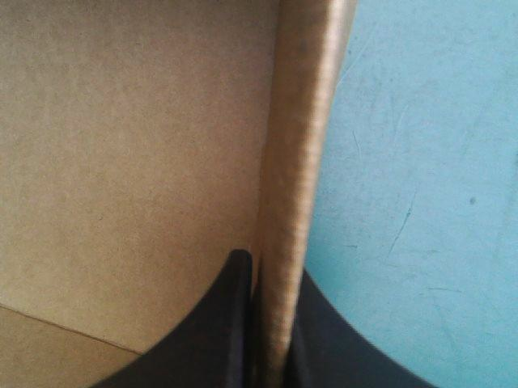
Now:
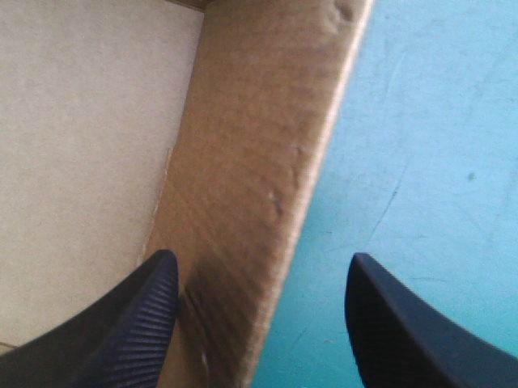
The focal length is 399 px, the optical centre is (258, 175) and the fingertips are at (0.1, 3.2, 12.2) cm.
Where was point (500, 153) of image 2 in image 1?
[495, 182]
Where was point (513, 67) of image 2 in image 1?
[497, 114]
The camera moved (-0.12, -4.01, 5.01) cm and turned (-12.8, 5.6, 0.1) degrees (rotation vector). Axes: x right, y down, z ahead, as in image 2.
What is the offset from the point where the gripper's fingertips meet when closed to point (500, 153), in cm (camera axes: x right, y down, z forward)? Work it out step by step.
Match in image 1: (495, 182)
Lens distortion: small
With the camera's turn undone = (495, 182) rotated by (12.8, -5.6, -0.1) degrees = (449, 93)
Parallax in y = 93 - 153 = -60 px
Pixels from centre = 93 - 175 = -82 px
Depth = (focal length * move down - pixels from centre * move ahead) / parallax = (399 * (-4.01) - (-82) * 5.01) / (-60) = (-1599.99 - (-410.82)) / (-60) = -1189.17 / (-60) = 19.8 cm
Right of the camera = (x - centre x) * depth / focal length = (500 - 258) * 19.8 / 399 = 12.0 cm
Down from the camera = (y - centre y) * depth / focal length = (153 - 175) * 19.8 / 399 = -1.1 cm
From the fingertips = (right, down, depth) - fingertips = (12.0, -1.1, 19.8) - (0.1, 3.2, 12.2) = (11.9, -4.3, 7.6) cm
Would the fingertips close on that exact spot? no
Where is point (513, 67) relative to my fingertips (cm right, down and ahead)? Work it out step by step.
Match in image 1: (497, 114)
Lens distortion: small
With the camera's turn undone = (497, 114) rotated by (12.8, -5.6, -0.1) degrees = (459, 23)
Parallax in x = 459 - 513 = -54 px
Pixels from centre = 459 - 258 = 201 px
Depth = (focal length * move right - pixels from centre * move ahead) / parallax = (399 * (-0.12) - 201 * 5.01) / (-54) = (-47.88 - 1007.01) / (-54) = -1054.89 / (-54) = 19.5 cm
Right of the camera ~ 12.3 cm
Down from the camera ~ -5.2 cm
From the fingertips = (right, down, depth) - fingertips = (12.3, -5.2, 19.5) - (0.1, 3.2, 12.2) = (12.2, -8.4, 7.3) cm
Would the fingertips close on that exact spot? no
